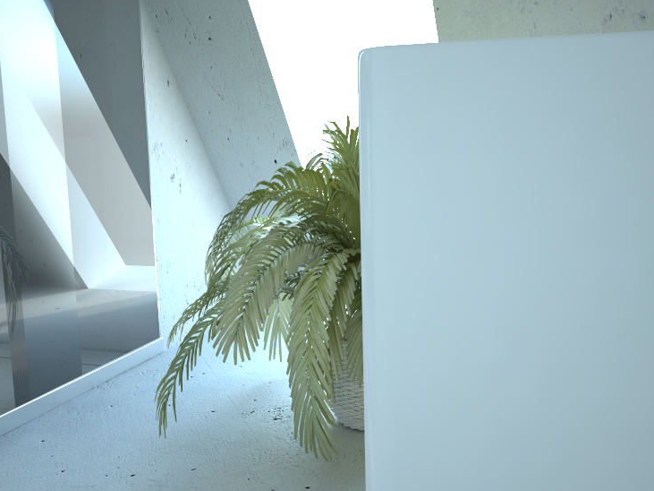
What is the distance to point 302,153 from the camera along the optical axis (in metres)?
3.38

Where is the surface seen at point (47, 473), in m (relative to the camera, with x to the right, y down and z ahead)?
(-0.72, 0.59, 2.08)

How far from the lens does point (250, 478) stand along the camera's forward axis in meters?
2.01

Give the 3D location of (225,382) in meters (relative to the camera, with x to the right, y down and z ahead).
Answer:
(-0.35, 0.47, 2.76)

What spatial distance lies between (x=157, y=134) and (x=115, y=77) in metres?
0.32

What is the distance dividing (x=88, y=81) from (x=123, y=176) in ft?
1.20

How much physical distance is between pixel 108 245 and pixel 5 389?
64cm

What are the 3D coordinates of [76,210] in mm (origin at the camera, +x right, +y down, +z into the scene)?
(-822, -116, 2648)

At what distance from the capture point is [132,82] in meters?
2.93

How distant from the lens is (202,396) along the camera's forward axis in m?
2.63

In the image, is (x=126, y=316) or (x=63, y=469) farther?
(x=126, y=316)

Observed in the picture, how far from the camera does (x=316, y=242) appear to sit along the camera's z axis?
85.3 inches

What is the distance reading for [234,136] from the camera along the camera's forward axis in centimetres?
335

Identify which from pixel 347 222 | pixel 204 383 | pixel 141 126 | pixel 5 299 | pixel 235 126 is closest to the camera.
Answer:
pixel 347 222

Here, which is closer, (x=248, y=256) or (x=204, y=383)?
(x=248, y=256)

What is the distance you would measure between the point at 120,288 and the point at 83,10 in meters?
0.96

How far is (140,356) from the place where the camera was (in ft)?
9.87

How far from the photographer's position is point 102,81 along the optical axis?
2761mm

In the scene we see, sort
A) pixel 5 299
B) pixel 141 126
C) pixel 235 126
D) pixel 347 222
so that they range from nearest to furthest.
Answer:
pixel 347 222 → pixel 5 299 → pixel 141 126 → pixel 235 126

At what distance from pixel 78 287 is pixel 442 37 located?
59.0 inches

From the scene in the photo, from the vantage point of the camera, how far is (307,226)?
7.08 ft

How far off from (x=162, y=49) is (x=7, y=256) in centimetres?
113

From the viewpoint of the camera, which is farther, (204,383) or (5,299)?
(204,383)
